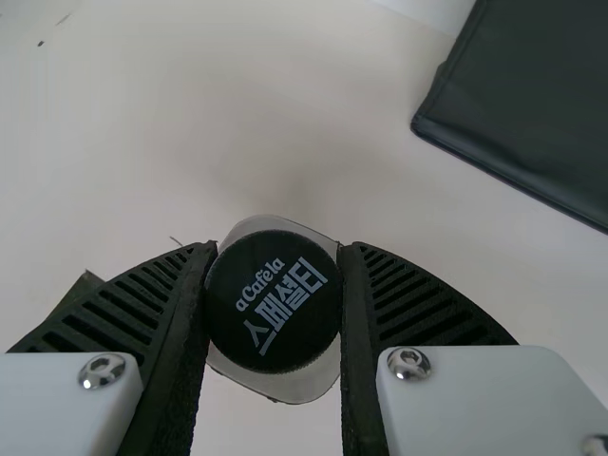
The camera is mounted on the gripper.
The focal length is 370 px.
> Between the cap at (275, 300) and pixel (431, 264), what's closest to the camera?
The cap at (275, 300).
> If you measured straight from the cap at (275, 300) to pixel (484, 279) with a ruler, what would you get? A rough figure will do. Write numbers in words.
Twenty-six centimetres.
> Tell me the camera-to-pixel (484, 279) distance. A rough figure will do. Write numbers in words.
Thirty centimetres.
